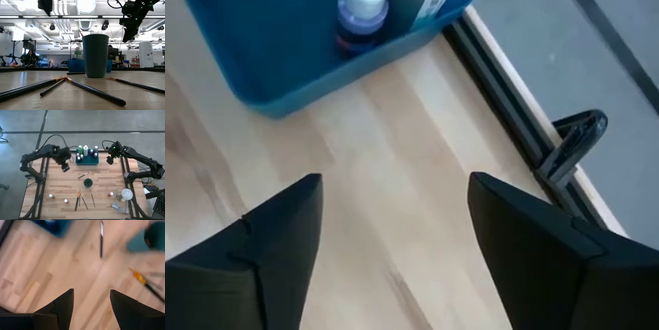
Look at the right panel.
1. How far must the end effector travel sideways and vertically to aim directly at the purple bottle at 362,3?
(1) 0.015m left and 0.052m down
(2) 0.015m left and 0.052m up
2
2. Along the tool's pointing axis, how far past the tip is the purple bottle at 362,3?
(1) 0.125m
(2) 0.057m
(3) 0.026m
1
